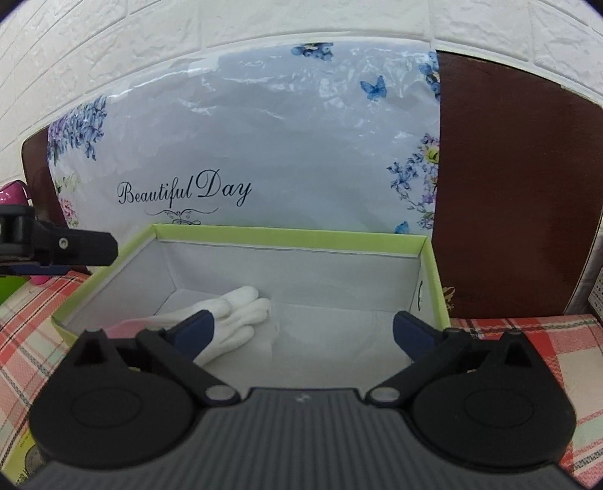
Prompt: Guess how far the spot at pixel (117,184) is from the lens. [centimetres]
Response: about 26.4 cm

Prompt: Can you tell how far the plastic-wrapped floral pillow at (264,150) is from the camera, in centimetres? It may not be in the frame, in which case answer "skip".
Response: about 21.7 cm

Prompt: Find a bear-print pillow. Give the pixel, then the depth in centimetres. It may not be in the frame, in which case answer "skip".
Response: skip

